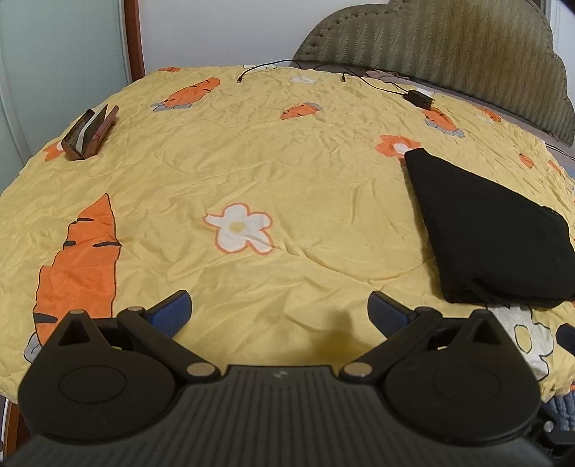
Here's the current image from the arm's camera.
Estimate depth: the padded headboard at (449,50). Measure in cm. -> Roughly 86.0 centimeters from the viewpoint.
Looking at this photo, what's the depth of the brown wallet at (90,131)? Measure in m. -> The camera is 0.328 meters from the brown wallet at (90,131).
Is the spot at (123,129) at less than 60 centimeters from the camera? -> yep
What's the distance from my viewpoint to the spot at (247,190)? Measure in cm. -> 27.8 centimeters, roughly.
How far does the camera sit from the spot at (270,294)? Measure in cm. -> Roughly 19.0 centimeters from the viewpoint.
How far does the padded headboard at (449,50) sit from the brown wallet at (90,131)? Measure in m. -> Best guess: 1.406 meters.
